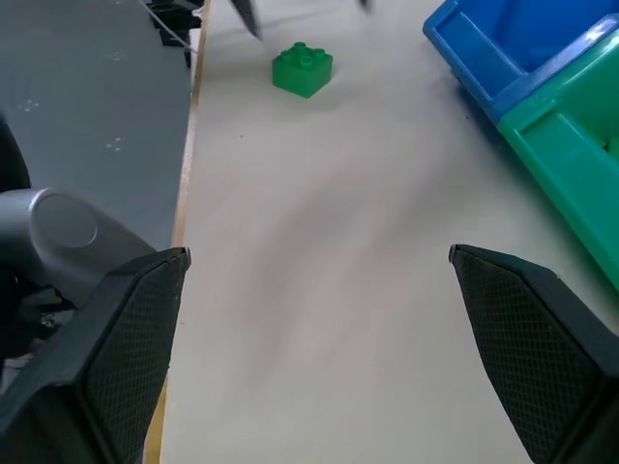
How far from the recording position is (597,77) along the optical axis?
18.5 centimetres

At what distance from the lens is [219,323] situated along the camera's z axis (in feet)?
0.542

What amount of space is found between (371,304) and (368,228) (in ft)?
0.146

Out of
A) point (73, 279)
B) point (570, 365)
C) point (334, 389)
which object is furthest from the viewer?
point (73, 279)

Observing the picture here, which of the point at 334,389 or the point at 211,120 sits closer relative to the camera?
the point at 334,389

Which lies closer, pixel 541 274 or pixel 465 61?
pixel 541 274

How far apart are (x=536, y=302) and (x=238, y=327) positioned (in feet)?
0.401

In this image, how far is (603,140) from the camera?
215 millimetres

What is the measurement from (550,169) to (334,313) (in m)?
0.128

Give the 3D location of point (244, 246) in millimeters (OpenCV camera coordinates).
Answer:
(-30, 8, 192)

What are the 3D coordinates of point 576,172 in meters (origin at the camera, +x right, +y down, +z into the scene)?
(0.127, -0.027, 0.177)

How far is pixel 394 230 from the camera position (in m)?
0.199

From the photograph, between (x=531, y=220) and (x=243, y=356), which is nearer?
(x=243, y=356)

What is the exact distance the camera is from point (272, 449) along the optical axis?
134mm

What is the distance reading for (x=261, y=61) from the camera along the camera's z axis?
306 millimetres

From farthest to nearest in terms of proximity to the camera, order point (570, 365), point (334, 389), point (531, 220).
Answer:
point (531, 220) > point (334, 389) > point (570, 365)

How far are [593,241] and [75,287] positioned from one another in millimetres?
384

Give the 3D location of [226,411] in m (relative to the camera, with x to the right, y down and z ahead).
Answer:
(-0.029, 0.067, 0.142)

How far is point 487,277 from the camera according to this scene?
8.4 cm

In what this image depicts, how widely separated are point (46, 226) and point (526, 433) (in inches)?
14.36

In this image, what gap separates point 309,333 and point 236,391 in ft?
0.123

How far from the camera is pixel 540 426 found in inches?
2.63

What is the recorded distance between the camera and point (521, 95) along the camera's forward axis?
0.663 ft
